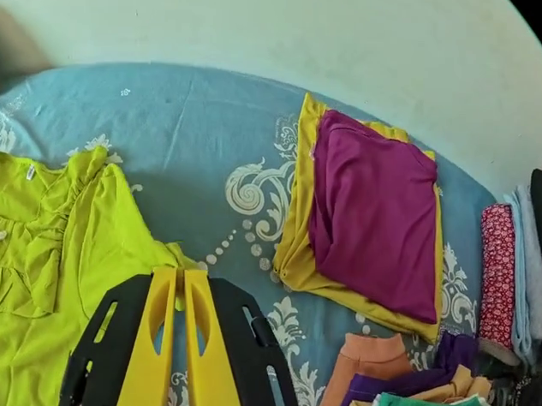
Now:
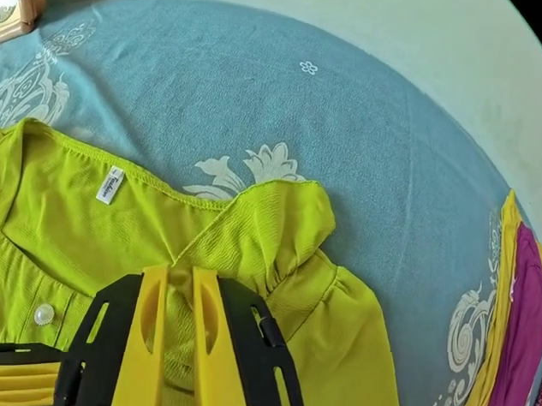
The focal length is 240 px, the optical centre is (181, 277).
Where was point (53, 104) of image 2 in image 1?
[7, 143]
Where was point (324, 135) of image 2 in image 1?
[125, 123]
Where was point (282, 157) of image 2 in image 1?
[102, 140]
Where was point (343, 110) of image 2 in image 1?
[140, 106]
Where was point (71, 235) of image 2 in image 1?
[16, 196]
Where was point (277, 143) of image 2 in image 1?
[101, 135]
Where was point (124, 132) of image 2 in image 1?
[39, 149]
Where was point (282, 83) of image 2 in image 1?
[109, 105]
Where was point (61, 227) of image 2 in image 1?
[12, 194]
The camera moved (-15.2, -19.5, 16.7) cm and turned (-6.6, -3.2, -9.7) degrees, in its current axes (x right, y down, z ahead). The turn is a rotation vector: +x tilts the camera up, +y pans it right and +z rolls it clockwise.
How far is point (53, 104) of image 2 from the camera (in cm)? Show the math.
In image 1: (7, 143)
Lens distortion: too large to triangulate
Depth ≈ 20.7 cm
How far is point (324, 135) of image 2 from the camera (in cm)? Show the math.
In image 1: (125, 123)
Lens distortion: too large to triangulate
Depth ≈ 16.5 cm
